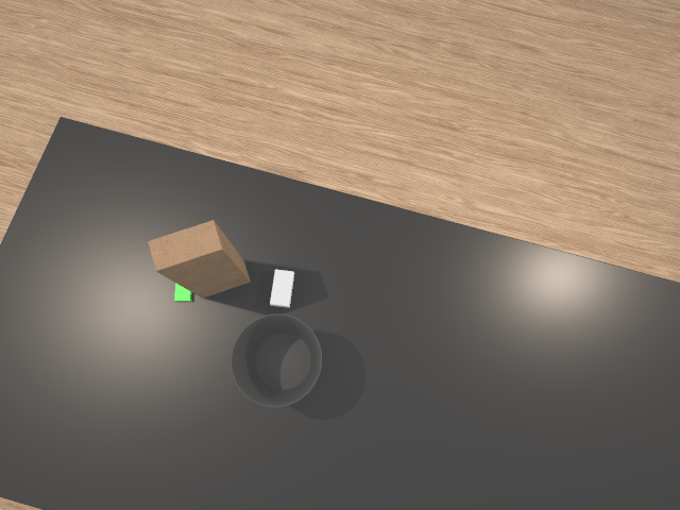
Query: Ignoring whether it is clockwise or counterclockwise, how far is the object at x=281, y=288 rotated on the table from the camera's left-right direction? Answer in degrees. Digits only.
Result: 83
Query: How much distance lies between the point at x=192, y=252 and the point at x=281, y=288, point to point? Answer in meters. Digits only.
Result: 0.257
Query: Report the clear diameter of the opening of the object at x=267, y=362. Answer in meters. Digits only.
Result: 0.146
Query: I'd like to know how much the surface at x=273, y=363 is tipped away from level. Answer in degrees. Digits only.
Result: 0
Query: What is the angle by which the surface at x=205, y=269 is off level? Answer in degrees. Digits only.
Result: 90
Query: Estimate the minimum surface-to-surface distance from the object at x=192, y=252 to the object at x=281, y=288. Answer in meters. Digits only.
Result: 0.047
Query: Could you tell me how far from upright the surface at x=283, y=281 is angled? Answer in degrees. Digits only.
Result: 90
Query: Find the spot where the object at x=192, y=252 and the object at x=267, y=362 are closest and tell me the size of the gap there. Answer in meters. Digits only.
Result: 0.092
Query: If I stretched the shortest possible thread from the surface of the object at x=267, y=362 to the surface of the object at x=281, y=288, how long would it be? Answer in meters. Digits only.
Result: 0.041
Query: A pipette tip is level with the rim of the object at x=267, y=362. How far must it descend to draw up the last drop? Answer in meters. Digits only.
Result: 0.123
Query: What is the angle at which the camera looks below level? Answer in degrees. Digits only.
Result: 76
